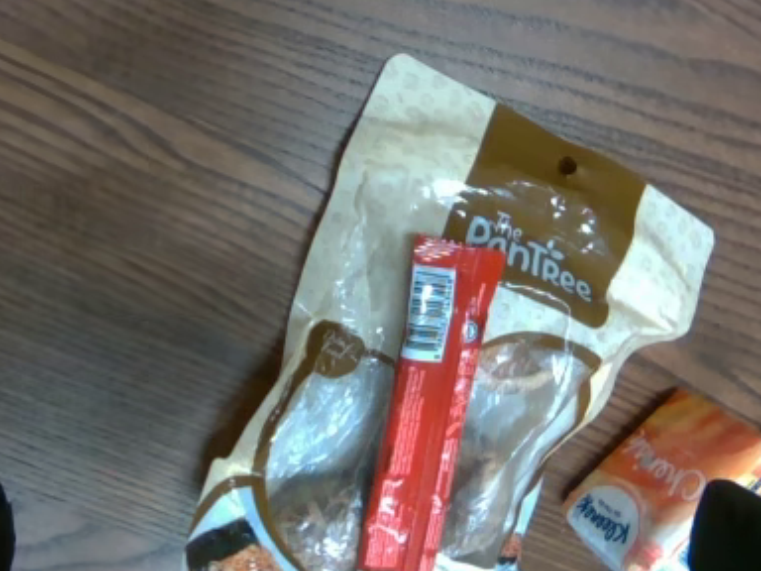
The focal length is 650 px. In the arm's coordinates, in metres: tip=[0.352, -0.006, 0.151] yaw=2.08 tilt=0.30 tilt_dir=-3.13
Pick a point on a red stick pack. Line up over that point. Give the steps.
Red stick pack: pixel (454, 276)
Going straight down, the gripper lands at: (279, 297)
Offset right in the image ≈ 0.058 m
Offset up in the image ≈ 0.012 m
Image right, in the arm's axes = (cos(yaw), sin(yaw)) = (cos(2.08), sin(2.08)) = (-0.487, 0.873)
Image up, in the arm's axes = (-sin(yaw), cos(yaw)) = (-0.873, -0.487)
Move = offset right × image right + offset up × image up = 0.058 × (-0.487, 0.873) + 0.012 × (-0.873, -0.487) = (-0.039, 0.045) m
Goal = tip + move = (0.352, -0.006) + (-0.039, 0.045) = (0.313, 0.039) m
Distance to move = √((-0.039)² + 0.045²) = 0.060 m
Lined up already (within 0.02 m)? 0.060 ≥ 0.02, so no
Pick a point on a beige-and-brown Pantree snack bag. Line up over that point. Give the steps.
Beige-and-brown Pantree snack bag: pixel (454, 171)
Going straight down, the gripper lands at: (279, 297)
Offset right in the image ≈ 0.062 m
Offset up in the image ≈ 0.048 m
Image right, in the arm's axes = (cos(yaw), sin(yaw)) = (cos(2.08), sin(2.08)) = (-0.487, 0.873)
Image up, in the arm's axes = (-sin(yaw), cos(yaw)) = (-0.873, -0.487)
Move = offset right × image right + offset up × image up = 0.062 × (-0.487, 0.873) + 0.048 × (-0.873, -0.487) = (-0.072, 0.031) m
Goal = tip + move = (0.352, -0.006) + (-0.072, 0.031) = (0.280, 0.025) m
Distance to move = √((-0.072)² + 0.031²) = 0.078 m
Lined up already (within 0.02 m)? 0.078 ≥ 0.02, so no
